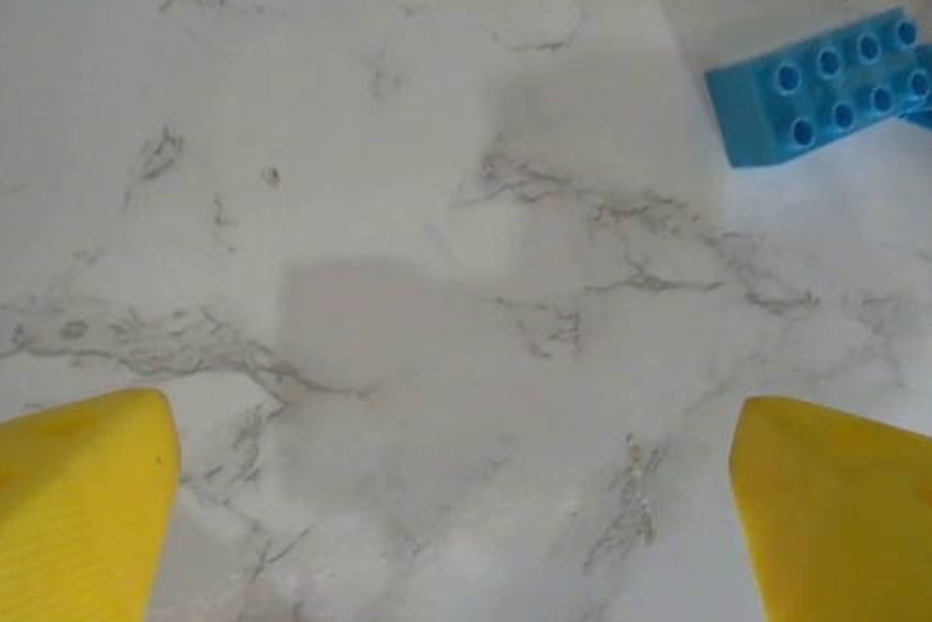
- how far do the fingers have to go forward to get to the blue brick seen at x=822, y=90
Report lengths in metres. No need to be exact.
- 0.13 metres forward.
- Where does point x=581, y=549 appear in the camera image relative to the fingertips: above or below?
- Point x=581, y=549 appears below the fingertips in the camera image.
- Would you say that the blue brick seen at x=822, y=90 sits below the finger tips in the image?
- No.
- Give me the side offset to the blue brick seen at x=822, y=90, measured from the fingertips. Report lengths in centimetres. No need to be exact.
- 11 centimetres right or so.
